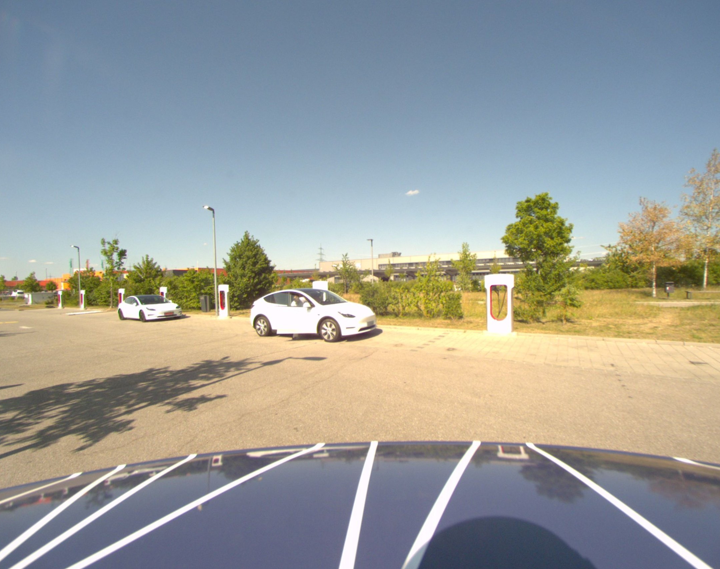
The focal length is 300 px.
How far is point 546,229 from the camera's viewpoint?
12.6 meters

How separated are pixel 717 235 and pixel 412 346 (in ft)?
77.2

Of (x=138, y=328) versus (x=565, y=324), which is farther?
(x=138, y=328)

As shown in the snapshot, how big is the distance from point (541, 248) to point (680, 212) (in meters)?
15.7

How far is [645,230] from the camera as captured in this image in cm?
1878

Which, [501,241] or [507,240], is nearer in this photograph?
[507,240]

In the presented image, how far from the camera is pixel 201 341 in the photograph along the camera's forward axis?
1051cm

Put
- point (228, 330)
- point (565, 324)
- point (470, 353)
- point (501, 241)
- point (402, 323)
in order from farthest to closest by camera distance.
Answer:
point (501, 241)
point (228, 330)
point (402, 323)
point (565, 324)
point (470, 353)

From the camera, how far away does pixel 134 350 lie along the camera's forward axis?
9214 millimetres

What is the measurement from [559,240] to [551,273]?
1.50 meters

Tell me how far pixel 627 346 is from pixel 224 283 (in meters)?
20.1

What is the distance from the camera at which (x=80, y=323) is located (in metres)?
17.8

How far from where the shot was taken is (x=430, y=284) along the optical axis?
11822 millimetres

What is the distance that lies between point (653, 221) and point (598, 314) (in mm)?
13160

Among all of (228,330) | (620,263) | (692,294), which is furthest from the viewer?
(620,263)

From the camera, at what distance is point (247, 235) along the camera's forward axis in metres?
24.7

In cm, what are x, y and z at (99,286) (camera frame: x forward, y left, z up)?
(3342, 2732, -28)

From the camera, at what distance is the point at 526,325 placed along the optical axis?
34.3 ft

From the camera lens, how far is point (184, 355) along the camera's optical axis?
8.35m

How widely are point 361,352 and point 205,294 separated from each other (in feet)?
60.2

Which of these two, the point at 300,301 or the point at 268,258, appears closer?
the point at 300,301

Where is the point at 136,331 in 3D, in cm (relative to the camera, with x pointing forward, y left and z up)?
(1353, 956, -206)

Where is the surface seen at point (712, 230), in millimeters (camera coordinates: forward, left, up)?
(18735, -23220, 3539)
